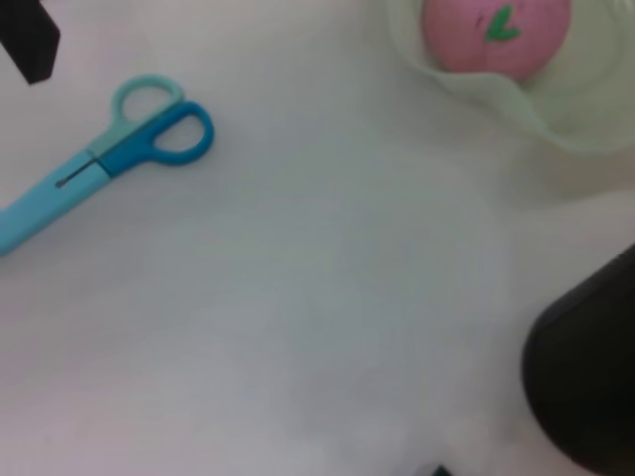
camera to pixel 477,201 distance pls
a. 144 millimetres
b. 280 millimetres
b
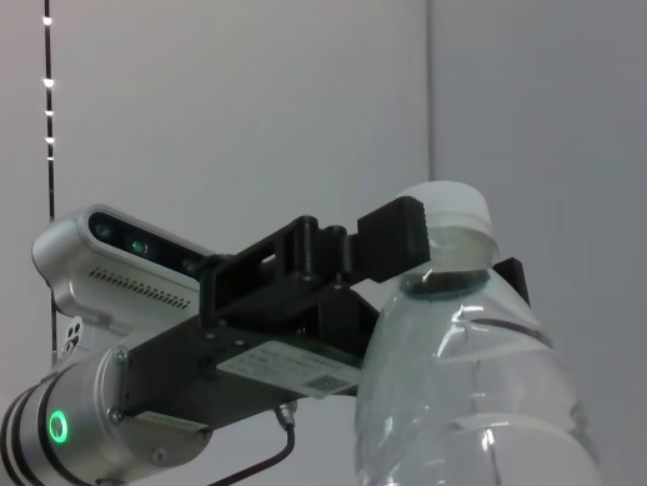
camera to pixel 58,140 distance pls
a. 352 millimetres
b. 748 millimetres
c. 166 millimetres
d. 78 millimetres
b
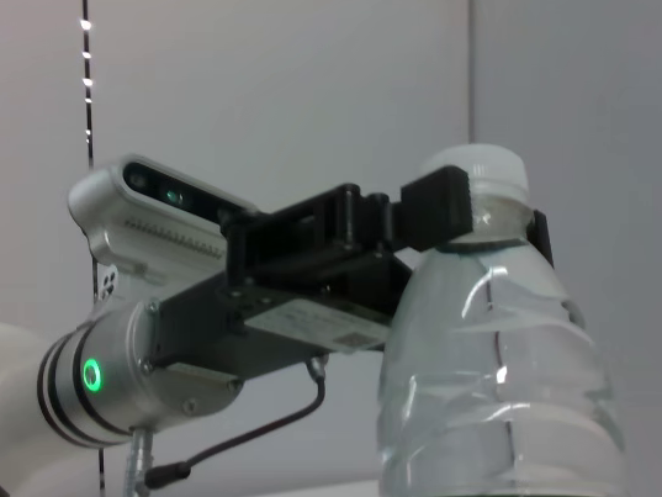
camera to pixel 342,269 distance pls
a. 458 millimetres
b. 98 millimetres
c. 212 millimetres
c
